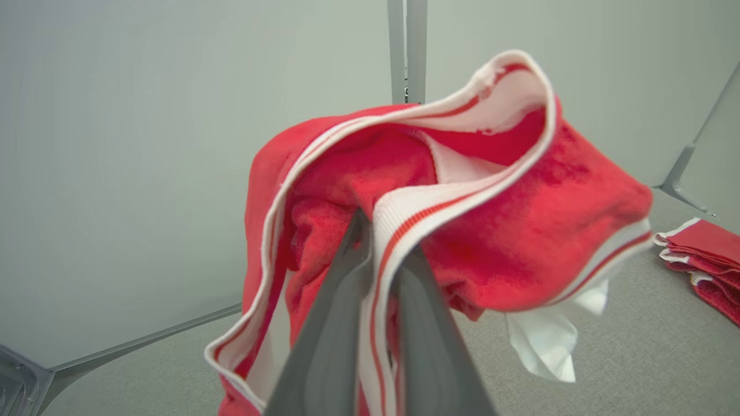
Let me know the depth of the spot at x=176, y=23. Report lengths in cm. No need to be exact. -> 41 centimeters
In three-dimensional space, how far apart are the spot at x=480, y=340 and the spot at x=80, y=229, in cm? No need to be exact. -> 70 centimeters
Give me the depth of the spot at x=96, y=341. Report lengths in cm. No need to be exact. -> 64 centimeters
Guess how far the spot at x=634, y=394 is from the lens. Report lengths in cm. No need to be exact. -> 28 centimeters
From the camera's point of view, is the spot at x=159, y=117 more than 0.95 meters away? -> no
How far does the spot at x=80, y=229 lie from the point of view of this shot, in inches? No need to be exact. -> 20 inches
